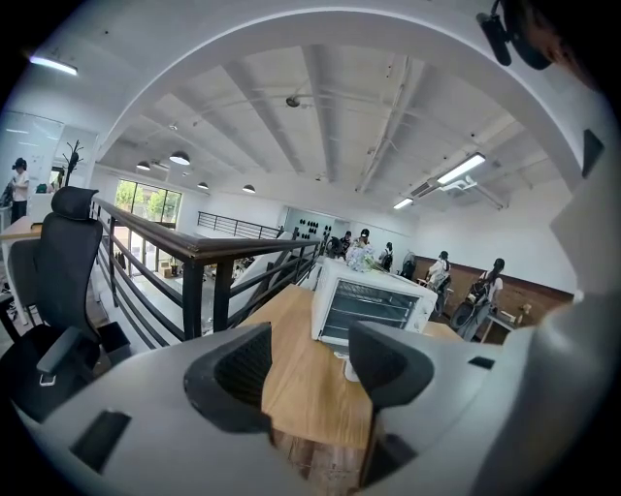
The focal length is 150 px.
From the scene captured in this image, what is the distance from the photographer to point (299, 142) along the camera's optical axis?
390.2 cm

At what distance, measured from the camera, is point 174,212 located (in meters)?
5.696

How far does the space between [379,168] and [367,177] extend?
55.5 cm

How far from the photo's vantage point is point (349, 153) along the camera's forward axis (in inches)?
145.75

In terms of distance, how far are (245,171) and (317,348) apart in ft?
24.839

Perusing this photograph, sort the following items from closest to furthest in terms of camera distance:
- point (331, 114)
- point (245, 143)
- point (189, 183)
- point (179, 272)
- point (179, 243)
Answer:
point (179, 243) < point (331, 114) < point (245, 143) < point (189, 183) < point (179, 272)

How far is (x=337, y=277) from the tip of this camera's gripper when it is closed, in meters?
0.325

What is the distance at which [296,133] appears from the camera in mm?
3448

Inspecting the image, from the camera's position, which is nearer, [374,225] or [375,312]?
[375,312]

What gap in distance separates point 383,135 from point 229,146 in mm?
5049

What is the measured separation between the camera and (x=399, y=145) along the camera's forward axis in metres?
2.534

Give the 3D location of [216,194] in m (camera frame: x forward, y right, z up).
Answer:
(6.125, -4.425, 2.665)

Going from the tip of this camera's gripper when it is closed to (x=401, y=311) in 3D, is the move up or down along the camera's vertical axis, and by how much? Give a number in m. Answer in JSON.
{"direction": "down", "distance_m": 0.177}

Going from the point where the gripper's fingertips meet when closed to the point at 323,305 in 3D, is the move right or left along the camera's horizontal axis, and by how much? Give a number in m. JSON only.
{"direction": "right", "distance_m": 0.038}

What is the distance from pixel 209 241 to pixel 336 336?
1.771 feet

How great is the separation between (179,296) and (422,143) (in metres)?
4.014

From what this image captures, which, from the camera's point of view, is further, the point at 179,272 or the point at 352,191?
the point at 179,272

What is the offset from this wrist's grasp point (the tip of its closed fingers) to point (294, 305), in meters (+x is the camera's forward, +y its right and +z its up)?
(0.605, -0.082, -0.233)

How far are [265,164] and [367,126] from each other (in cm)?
461.9

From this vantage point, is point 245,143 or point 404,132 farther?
point 245,143

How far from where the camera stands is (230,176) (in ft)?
20.105

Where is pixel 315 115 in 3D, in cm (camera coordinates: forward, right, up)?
(235.8, 13.8, 272.4)

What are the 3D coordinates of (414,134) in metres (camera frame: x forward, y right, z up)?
(2.016, 2.041, 2.234)

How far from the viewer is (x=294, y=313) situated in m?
0.640

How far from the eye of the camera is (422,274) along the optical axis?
4576 mm

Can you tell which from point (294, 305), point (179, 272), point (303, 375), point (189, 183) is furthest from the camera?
point (179, 272)

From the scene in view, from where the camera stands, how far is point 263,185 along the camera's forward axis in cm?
620.1
